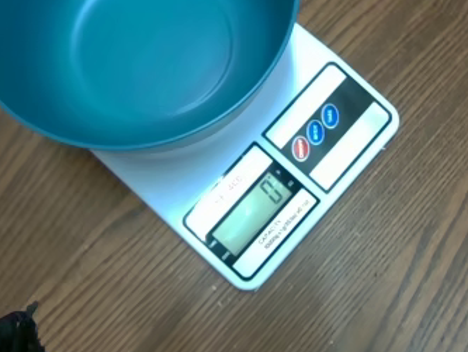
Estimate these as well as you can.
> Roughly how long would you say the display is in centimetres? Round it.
5 centimetres
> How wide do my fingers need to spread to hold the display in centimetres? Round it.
2 centimetres
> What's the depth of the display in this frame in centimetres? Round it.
28 centimetres
